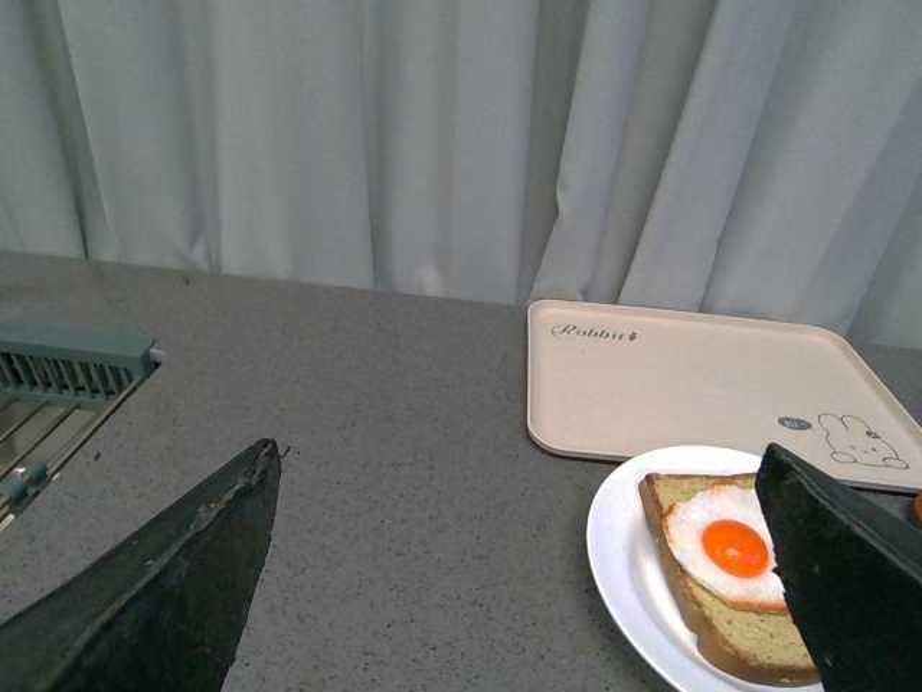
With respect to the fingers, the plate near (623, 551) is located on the right.
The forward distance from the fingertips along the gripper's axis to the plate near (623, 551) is nineteen centimetres.
